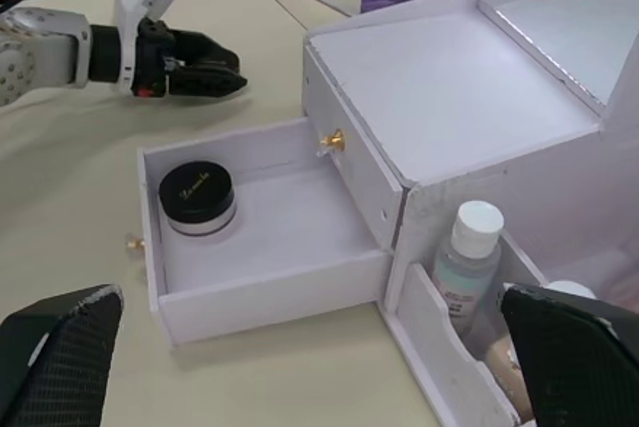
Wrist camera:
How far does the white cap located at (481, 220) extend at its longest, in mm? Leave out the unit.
29
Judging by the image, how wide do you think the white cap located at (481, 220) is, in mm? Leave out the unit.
20
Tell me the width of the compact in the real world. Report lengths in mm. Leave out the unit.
50
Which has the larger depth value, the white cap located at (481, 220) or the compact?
compact
